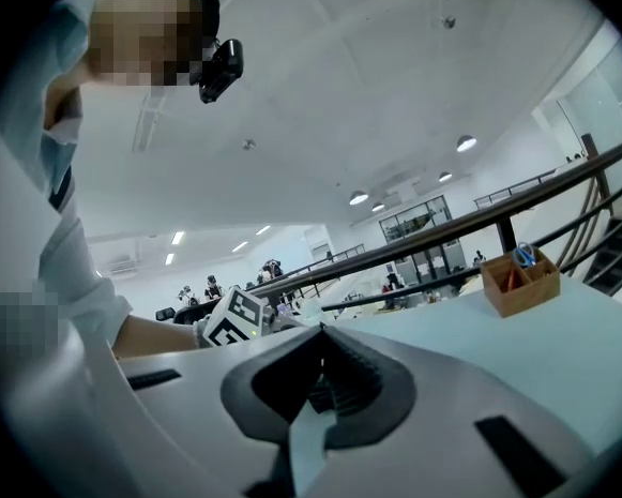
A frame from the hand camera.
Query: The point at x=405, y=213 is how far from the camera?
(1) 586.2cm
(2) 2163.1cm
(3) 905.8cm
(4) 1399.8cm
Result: (1)
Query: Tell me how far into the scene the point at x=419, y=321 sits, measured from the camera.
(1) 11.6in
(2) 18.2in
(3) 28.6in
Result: (2)
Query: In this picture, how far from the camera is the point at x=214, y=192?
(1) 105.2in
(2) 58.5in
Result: (1)
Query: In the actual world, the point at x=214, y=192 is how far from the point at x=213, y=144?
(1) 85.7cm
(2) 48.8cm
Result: (1)
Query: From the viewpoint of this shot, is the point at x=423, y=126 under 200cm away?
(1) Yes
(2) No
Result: (2)
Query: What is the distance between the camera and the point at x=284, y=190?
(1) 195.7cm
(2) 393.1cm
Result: (2)
